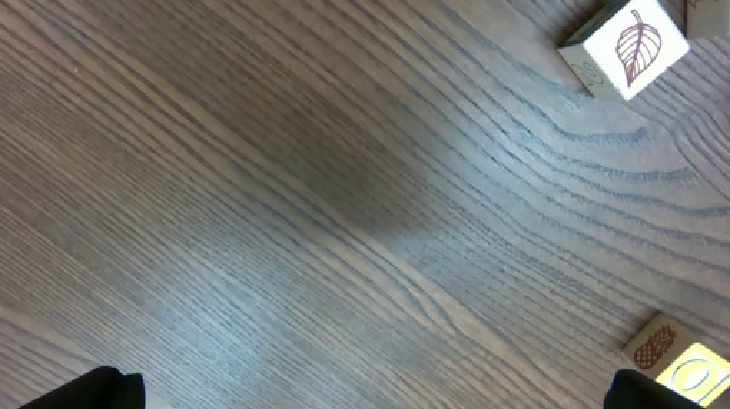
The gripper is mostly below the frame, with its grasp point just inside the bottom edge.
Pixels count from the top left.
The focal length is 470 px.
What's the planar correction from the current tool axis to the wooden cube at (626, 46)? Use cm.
The sideways and vertical offset from the gripper's axis to the wooden cube at (626, 46) is 10.5 cm right and 5.8 cm up.
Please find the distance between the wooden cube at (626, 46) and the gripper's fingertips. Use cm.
About 16.9 cm straight-line.
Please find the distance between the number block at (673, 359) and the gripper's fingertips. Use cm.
About 19.6 cm straight-line.
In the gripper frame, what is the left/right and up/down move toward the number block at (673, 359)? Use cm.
Move the gripper 15.1 cm right and 7.7 cm down.
